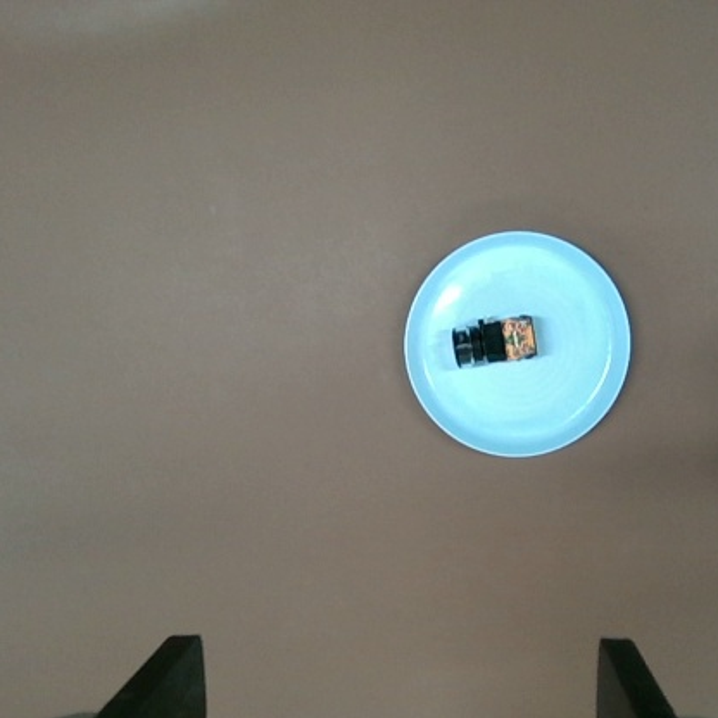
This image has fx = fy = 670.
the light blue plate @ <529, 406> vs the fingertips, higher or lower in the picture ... higher
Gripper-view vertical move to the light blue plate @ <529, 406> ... up
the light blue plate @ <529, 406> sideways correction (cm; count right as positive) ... 8
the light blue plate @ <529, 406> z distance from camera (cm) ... 57
